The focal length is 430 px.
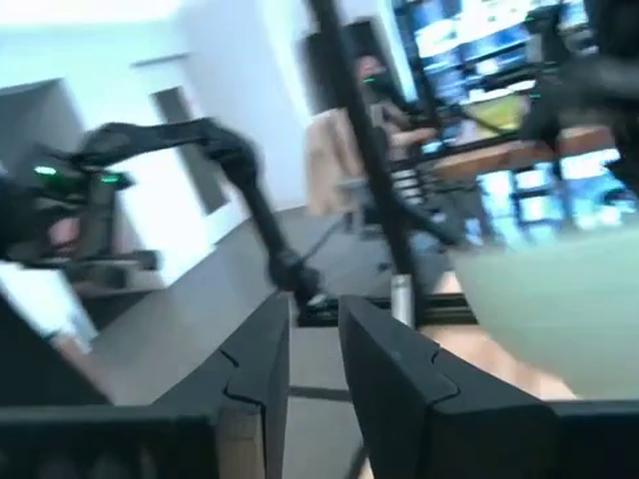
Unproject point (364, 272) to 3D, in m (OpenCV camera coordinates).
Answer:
(0.334, 0.250, 3.378)

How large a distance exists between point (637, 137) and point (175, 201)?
4885 mm

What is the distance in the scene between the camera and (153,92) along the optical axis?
472.5 centimetres

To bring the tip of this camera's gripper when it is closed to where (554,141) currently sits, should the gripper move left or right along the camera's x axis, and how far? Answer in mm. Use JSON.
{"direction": "right", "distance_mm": 136}

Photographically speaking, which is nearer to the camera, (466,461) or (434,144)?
(466,461)

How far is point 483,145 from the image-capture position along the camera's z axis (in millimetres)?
1768

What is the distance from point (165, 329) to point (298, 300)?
3.045 m

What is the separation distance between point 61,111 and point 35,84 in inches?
12.29

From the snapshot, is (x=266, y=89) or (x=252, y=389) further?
(x=266, y=89)

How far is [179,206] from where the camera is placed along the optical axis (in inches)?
189.37

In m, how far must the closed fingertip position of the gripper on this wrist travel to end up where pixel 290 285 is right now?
0.807

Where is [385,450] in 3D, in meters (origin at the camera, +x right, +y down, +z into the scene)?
(0.012, 0.038, 0.079)

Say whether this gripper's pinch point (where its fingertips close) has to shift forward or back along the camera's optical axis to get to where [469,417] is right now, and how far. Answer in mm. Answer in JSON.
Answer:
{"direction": "back", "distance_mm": 54}

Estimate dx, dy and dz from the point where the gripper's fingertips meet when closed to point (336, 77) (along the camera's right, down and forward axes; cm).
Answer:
(2.3, -26.3, 55.0)

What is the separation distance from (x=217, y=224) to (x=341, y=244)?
1925 mm

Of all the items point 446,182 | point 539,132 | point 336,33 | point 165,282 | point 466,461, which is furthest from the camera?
point 165,282

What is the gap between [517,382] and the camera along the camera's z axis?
24.16 inches

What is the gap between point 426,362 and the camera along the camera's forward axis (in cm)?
7.3

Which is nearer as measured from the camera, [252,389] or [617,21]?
[252,389]

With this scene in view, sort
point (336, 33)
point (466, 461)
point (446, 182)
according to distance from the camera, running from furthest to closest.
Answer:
point (446, 182), point (336, 33), point (466, 461)

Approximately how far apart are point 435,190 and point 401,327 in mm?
1894

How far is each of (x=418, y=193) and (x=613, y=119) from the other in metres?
1.712

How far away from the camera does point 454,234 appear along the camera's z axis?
714mm

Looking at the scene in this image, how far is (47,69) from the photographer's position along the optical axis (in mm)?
3760

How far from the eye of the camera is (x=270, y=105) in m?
4.900

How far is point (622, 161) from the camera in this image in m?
0.274

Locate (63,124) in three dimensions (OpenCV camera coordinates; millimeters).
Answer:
(-2455, -1104, 3947)
